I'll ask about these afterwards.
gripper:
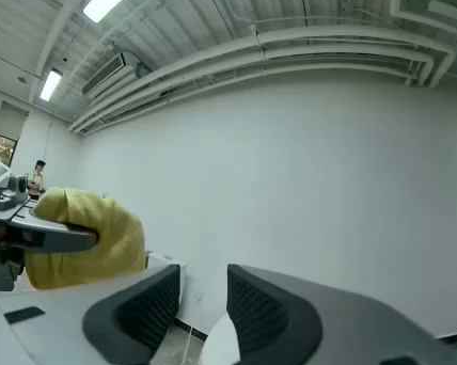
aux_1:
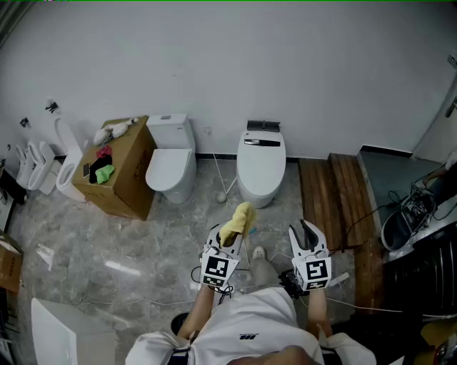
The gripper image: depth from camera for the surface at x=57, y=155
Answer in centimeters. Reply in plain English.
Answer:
258.3 centimeters, roughly.
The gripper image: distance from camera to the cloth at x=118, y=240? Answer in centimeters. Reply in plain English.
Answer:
That's 17.6 centimeters.
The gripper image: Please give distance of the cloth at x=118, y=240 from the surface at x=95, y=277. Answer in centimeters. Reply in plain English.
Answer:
About 5.9 centimeters, straight-line.
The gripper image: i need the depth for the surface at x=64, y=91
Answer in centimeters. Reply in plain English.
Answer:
Close to 191.5 centimeters.
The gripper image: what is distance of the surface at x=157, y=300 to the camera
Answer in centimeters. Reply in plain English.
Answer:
7.4 centimeters.
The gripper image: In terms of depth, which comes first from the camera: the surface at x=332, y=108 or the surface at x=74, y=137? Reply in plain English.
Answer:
That's the surface at x=332, y=108.
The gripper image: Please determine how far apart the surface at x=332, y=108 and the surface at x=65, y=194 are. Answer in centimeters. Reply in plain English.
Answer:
Around 173.9 centimeters.
